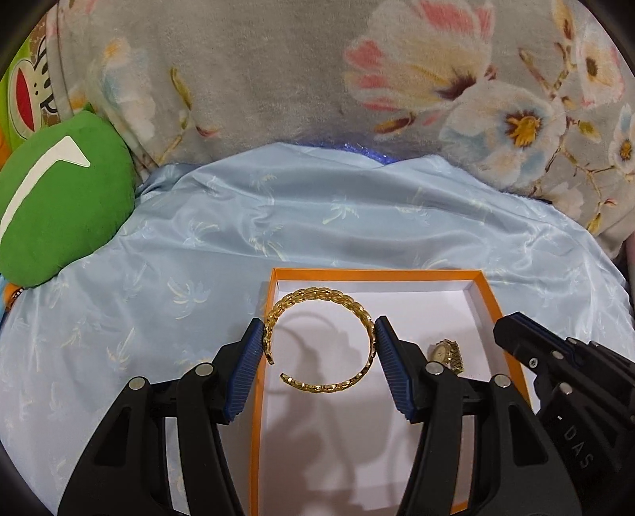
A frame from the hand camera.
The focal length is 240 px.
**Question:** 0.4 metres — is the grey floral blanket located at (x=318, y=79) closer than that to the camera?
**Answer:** Yes.

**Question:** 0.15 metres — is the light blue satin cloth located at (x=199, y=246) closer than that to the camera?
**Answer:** No.

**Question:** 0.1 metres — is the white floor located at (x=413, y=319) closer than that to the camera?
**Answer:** No.

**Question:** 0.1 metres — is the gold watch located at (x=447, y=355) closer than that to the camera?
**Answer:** No.

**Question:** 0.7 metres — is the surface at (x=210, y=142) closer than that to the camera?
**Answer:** Yes.

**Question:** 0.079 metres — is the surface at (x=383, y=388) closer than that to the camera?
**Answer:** No.

